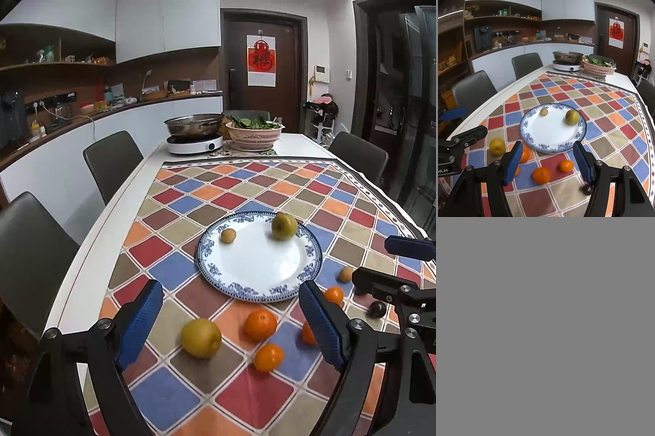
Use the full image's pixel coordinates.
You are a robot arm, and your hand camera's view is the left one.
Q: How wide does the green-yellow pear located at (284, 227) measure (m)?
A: Probably around 0.05 m.
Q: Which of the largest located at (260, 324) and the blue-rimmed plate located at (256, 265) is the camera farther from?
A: Probably the blue-rimmed plate.
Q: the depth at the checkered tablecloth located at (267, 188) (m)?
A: 0.56 m, roughly.
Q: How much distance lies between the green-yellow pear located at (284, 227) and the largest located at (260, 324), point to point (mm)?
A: About 187 mm.
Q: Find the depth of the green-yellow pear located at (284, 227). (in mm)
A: About 359 mm from the camera.
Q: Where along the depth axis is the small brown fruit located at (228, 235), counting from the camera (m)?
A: Roughly 0.37 m from the viewpoint.
